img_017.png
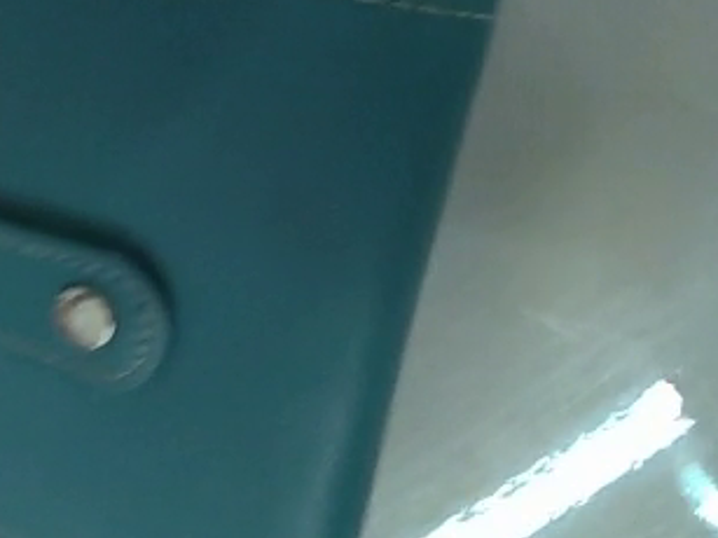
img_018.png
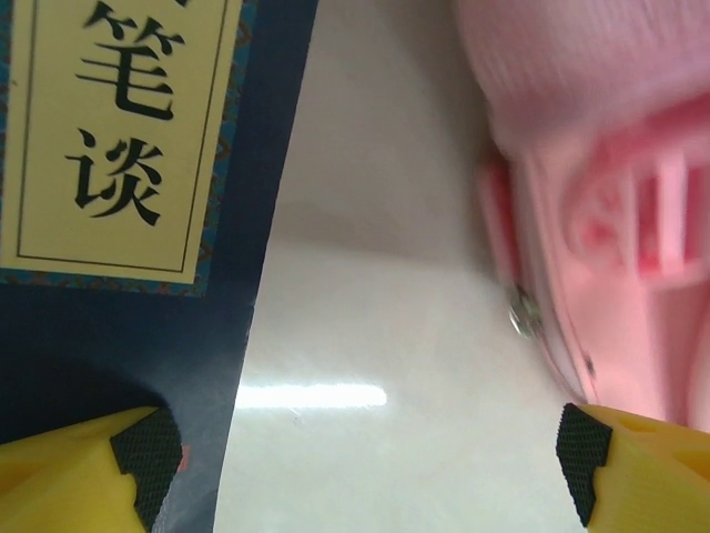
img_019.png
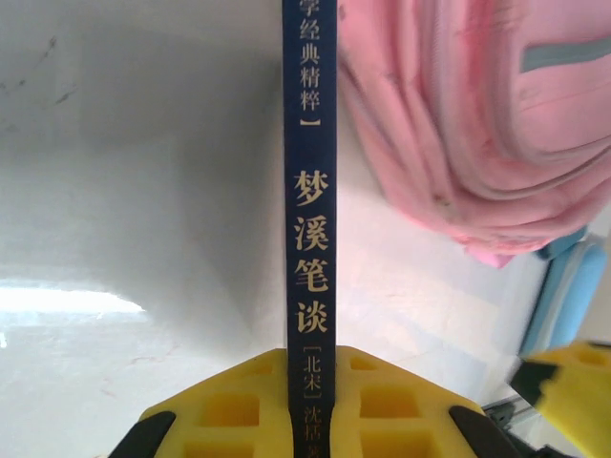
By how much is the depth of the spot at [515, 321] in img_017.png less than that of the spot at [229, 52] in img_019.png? 2.3 cm.
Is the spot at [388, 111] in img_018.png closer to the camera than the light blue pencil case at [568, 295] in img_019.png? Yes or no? Yes.
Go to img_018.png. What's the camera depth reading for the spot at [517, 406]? 15.2 cm.
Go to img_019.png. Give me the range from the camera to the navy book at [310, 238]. 5.9 cm.
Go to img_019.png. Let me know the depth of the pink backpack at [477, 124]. 18.2 cm.
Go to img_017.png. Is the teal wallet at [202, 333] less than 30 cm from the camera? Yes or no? Yes.
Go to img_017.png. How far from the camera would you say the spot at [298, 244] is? 11.6 cm.
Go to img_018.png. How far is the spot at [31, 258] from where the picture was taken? 7.4 cm.
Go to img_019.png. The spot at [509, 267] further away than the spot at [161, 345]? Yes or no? Yes.
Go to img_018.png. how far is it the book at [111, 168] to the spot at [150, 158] 0.6 cm.
